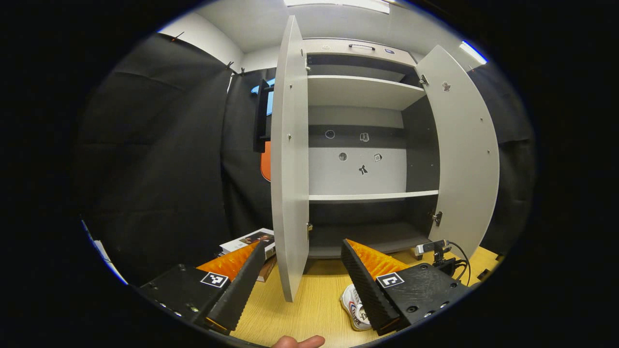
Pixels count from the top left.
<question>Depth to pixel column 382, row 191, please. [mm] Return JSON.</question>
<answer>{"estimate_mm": 657}</answer>
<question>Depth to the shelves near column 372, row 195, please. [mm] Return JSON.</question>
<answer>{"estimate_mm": 384}</answer>
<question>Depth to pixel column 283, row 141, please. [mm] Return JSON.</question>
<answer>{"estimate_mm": 184}</answer>
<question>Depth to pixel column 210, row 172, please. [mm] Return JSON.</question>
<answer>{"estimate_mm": 736}</answer>
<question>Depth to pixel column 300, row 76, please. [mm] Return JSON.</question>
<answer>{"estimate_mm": 283}</answer>
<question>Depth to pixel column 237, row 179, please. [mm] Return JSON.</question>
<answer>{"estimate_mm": 836}</answer>
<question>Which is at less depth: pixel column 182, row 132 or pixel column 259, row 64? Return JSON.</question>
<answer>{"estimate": "pixel column 182, row 132"}</answer>
